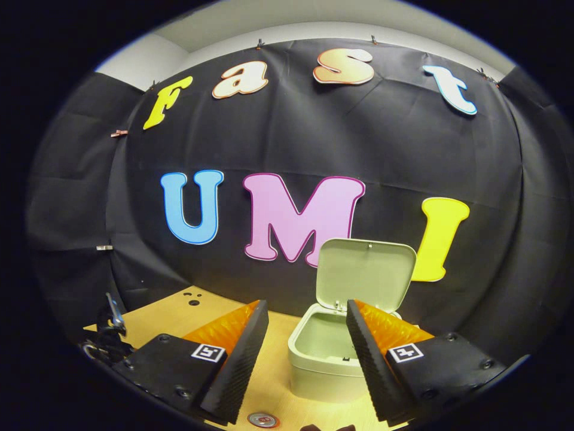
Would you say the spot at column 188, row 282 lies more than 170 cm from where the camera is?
no

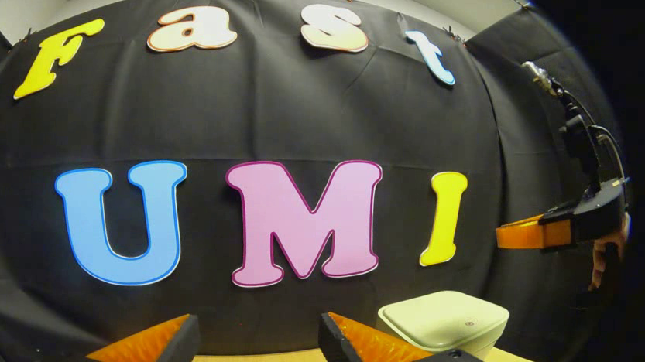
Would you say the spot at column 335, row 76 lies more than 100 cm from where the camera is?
no

